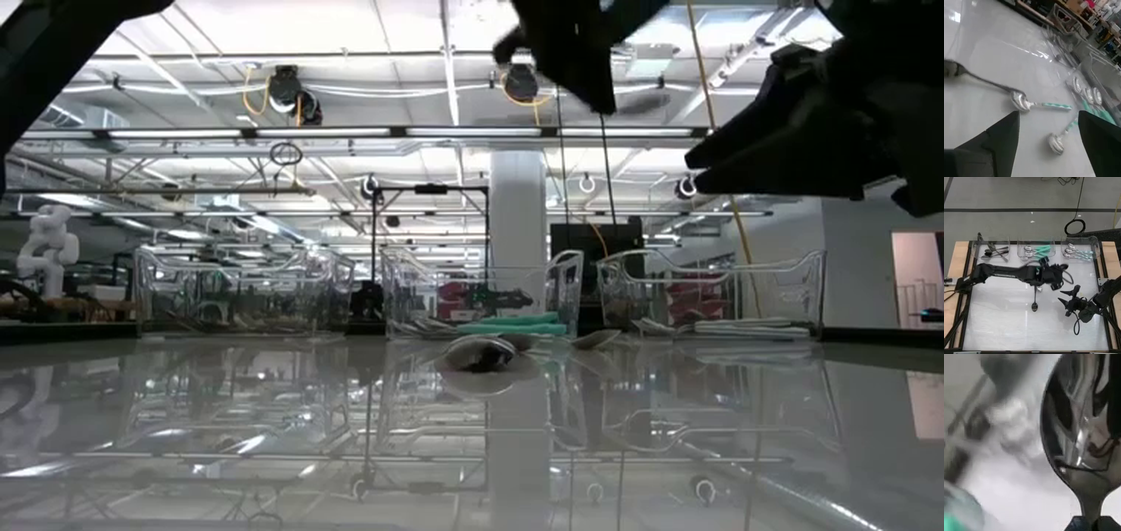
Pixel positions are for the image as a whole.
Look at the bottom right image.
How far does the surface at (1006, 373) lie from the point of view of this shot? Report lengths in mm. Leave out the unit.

486

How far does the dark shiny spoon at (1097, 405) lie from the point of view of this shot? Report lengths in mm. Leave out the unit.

110

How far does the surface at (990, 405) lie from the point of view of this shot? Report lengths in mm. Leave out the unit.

460

